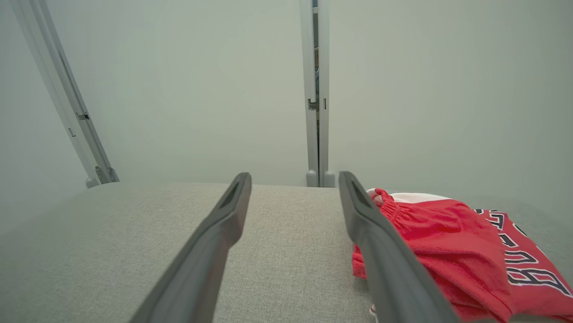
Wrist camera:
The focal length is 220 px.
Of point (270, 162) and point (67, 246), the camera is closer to point (67, 246).
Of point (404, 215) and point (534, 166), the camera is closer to point (404, 215).
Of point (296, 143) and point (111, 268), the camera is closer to point (111, 268).
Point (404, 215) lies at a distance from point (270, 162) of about 653 millimetres.
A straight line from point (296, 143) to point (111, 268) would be 616 millimetres long.
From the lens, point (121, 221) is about 410 millimetres away.
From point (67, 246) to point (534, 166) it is 1191 millimetres.
